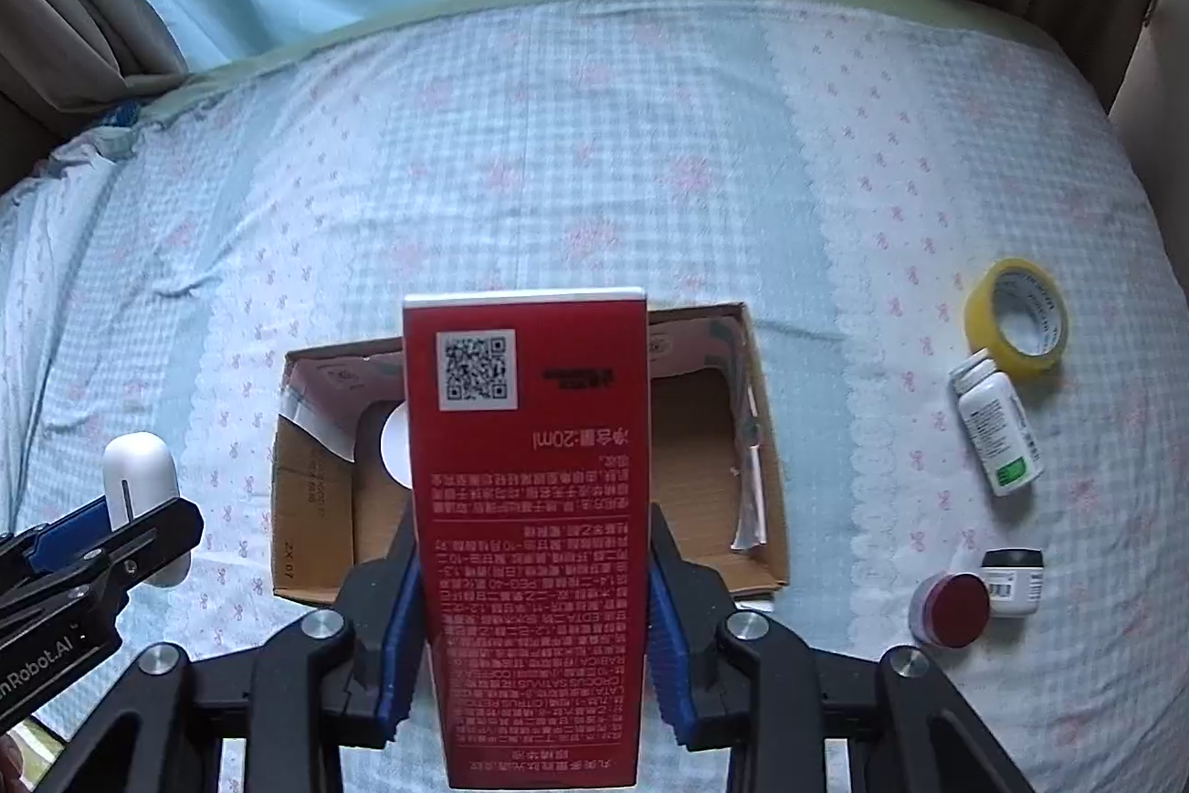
Q1. Would turning the camera left reduce the error in centring the tape roll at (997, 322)?
a: yes b: no
A1. b: no

Q2. Is the tape roll closer to the left or right edge of the photo?
a: right b: left
A2. a: right

